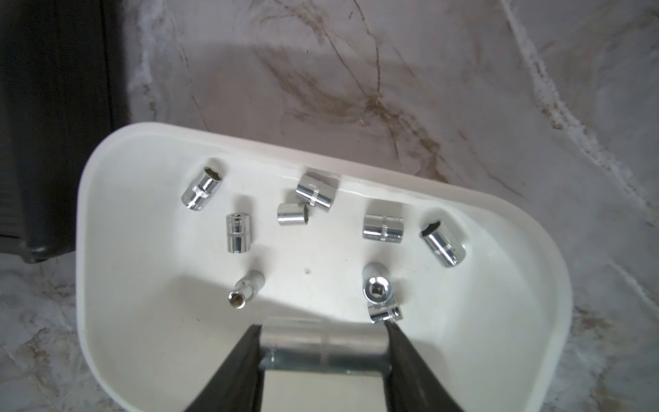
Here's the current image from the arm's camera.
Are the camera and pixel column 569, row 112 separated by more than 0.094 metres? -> yep
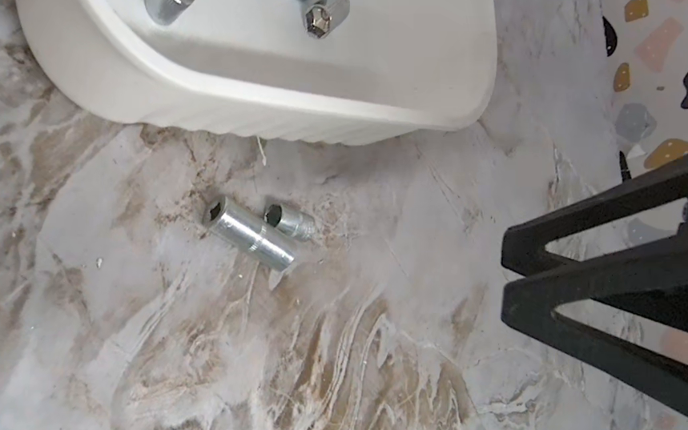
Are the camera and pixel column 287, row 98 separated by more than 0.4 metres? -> nope
